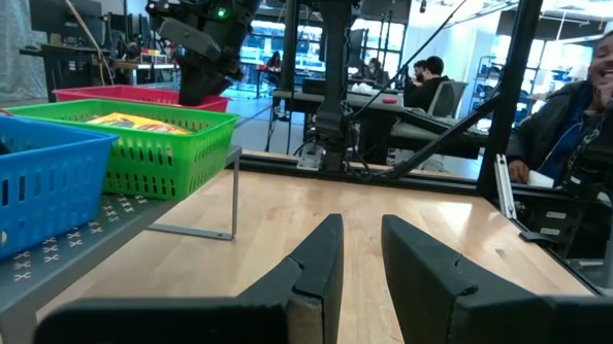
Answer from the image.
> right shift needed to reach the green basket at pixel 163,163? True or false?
false
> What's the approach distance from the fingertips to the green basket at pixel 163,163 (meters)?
0.140 meters
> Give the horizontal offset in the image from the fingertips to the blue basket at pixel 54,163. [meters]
0.160 meters to the left
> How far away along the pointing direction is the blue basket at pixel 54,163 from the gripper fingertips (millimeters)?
70 millimeters
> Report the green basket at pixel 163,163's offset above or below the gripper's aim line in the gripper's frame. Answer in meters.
0.028 meters down
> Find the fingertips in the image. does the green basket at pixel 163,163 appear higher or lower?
higher
